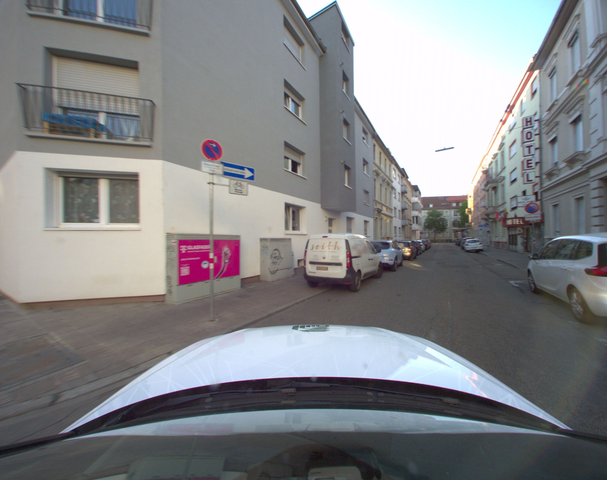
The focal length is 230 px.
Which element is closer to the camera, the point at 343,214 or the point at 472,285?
the point at 472,285

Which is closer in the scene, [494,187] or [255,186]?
[255,186]

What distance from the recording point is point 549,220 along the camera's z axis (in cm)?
1505

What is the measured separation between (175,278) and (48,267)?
2591 mm

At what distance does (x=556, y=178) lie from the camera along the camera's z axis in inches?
549

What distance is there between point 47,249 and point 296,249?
7.53 meters

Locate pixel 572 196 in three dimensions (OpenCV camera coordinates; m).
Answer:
(14.38, -2.25, 12.34)

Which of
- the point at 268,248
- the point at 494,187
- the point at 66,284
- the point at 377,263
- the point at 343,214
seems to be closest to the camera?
the point at 66,284

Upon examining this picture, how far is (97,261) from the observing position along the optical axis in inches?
204

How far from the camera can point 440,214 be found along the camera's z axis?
75926mm

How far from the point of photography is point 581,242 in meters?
4.41

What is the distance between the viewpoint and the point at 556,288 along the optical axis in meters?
5.04

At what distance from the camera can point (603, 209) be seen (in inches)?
389

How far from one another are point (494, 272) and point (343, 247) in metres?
8.61

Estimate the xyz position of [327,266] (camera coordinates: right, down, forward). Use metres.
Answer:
(0.58, 0.81, 6.76)

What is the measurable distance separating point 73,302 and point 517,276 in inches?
574

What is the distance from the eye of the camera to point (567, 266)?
453cm

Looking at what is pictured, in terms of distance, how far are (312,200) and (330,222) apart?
301 centimetres

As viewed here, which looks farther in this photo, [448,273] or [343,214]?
[343,214]

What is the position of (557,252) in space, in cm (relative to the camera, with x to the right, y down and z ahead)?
(567, 31, 516)

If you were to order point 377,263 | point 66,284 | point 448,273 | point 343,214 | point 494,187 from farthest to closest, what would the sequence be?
point 494,187 > point 343,214 > point 448,273 > point 377,263 > point 66,284

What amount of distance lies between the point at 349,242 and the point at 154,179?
534 cm

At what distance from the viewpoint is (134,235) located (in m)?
5.36
